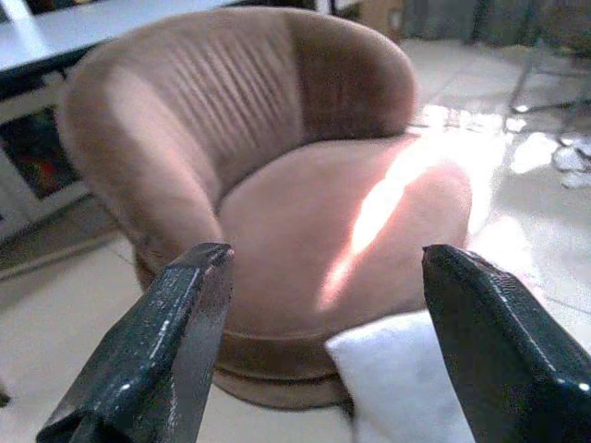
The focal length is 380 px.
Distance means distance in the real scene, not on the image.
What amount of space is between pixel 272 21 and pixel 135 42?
1.143ft

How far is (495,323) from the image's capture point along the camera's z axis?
0.068 meters

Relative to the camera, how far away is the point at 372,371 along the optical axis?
55.1 centimetres

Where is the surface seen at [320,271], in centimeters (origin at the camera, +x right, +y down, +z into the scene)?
(4.0, 8.7, 65.6)

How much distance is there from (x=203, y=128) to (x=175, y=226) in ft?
1.029

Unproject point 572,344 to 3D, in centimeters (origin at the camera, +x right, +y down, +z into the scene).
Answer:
(4.4, 2.0, 6.1)

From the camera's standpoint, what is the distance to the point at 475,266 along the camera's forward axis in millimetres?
83

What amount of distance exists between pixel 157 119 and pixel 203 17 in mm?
340

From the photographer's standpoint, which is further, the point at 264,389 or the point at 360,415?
the point at 264,389

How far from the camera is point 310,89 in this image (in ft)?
3.261

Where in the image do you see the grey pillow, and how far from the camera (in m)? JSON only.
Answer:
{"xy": [406, 383], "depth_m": 0.550}

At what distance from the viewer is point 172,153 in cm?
67.3

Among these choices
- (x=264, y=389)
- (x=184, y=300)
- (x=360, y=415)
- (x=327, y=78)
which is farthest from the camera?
(x=327, y=78)

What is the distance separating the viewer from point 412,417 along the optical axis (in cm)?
57.0

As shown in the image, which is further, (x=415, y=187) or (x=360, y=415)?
(x=415, y=187)

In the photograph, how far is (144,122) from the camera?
2.173 feet

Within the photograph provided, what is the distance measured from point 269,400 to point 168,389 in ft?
2.773

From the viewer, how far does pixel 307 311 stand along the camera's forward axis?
619 millimetres
